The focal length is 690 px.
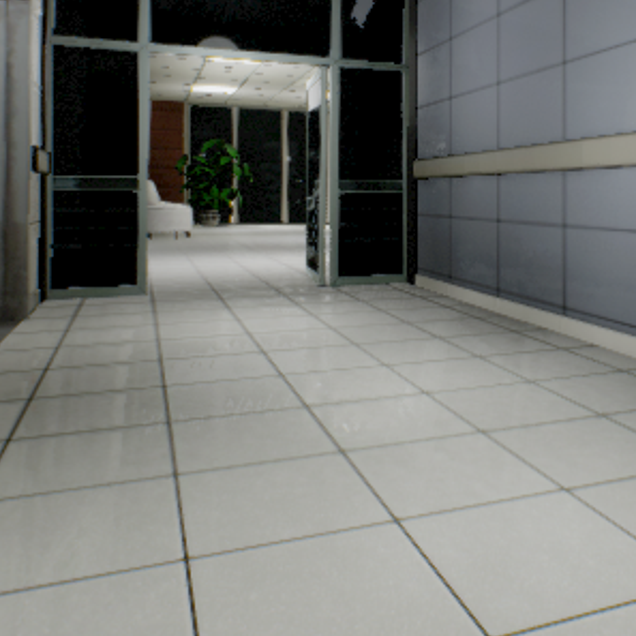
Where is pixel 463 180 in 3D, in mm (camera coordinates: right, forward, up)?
(1150, 5162, 1088)

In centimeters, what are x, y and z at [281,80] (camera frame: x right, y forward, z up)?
(-76, 1426, 515)

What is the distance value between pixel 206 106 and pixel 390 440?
1728 cm

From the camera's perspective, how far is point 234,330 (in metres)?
4.33

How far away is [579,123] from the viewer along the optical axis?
3646mm

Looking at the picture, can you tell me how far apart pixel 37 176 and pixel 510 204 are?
3459mm

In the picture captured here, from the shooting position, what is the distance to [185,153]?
18311 mm

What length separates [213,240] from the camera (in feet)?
41.4

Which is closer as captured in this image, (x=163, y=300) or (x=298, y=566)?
(x=298, y=566)

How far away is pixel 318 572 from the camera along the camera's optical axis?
1630mm

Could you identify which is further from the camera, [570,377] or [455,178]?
[455,178]

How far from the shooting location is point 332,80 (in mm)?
5921

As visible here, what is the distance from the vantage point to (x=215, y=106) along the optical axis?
1826 centimetres

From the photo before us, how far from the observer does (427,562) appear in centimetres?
164

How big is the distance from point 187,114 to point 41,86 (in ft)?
44.1

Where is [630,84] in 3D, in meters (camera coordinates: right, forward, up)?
(1.61, 3.19, 1.20)

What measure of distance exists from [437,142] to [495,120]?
3.37ft

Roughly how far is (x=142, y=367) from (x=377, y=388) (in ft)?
3.90

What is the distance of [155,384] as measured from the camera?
3196 millimetres

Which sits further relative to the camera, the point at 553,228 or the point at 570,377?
the point at 553,228

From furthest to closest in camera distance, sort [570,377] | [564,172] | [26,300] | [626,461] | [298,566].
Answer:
[26,300]
[564,172]
[570,377]
[626,461]
[298,566]

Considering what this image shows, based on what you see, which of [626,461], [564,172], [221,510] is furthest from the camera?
[564,172]

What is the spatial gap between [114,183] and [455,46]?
2959mm
